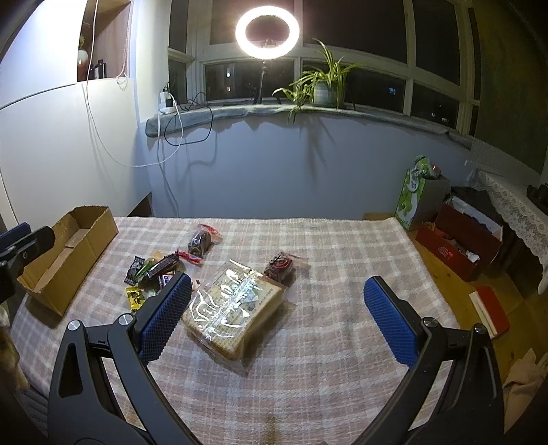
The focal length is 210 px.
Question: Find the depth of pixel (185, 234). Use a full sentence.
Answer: From the lens, pixel (185, 234) is about 0.381 meters away.

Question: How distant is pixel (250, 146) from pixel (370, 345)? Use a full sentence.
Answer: A straight line from pixel (370, 345) to pixel (250, 146) would be 0.716 meters long.

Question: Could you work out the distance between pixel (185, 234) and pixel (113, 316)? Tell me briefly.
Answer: Straight-line distance, pixel (185, 234) to pixel (113, 316): 0.210 meters.

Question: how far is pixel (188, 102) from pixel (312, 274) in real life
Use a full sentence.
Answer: Going straight from pixel (312, 274) to pixel (188, 102) covers 1.461 meters.

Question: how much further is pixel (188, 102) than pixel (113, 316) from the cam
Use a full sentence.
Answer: How much farther pixel (188, 102) is than pixel (113, 316) from the camera: 1.033 meters.

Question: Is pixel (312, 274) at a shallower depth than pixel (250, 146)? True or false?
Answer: true

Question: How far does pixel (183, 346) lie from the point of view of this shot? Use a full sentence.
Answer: Looking through the camera, pixel (183, 346) is about 0.198 meters away.

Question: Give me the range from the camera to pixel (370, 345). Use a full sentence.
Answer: Pixel (370, 345) appears at a camera distance of 0.197 meters.

